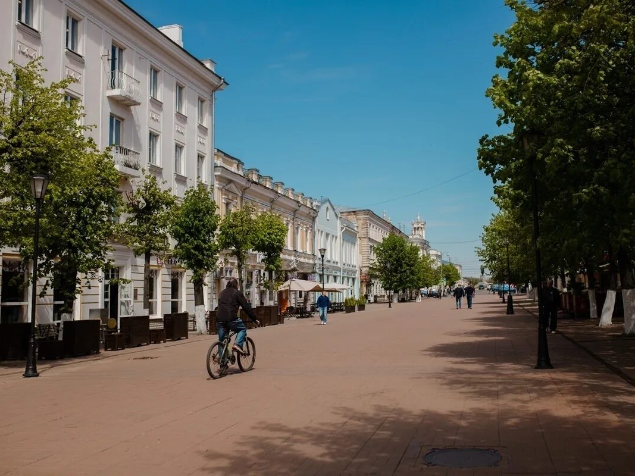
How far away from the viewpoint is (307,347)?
1919cm

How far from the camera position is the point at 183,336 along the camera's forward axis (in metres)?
24.5

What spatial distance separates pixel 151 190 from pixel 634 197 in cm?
1750

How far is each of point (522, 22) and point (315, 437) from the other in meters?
13.4

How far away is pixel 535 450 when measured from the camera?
616cm

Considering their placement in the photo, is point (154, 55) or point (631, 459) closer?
point (631, 459)

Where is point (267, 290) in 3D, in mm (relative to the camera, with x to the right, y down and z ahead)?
(-3463, 3652, 45331)

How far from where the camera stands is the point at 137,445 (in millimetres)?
6806

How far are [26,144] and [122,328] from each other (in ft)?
26.9

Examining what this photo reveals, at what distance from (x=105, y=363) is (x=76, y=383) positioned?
4.18 m

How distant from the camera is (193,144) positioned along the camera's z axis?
34.2 meters

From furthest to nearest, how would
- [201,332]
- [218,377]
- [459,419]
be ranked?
[201,332], [218,377], [459,419]

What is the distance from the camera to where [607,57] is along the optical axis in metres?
11.9

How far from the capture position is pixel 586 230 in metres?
13.1

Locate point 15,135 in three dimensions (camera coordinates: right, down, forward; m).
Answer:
(-6.67, -2.27, 14.53)

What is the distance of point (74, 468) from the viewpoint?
19.5 ft

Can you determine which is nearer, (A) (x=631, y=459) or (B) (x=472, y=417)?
(A) (x=631, y=459)

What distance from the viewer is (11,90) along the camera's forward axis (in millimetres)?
15071

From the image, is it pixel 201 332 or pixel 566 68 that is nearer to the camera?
pixel 566 68

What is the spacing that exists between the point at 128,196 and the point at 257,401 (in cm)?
1842

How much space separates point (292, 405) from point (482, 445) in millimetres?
3321

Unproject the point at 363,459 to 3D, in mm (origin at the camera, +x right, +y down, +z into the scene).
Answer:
(428, 2046, 6026)

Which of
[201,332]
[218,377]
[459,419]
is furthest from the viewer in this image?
[201,332]
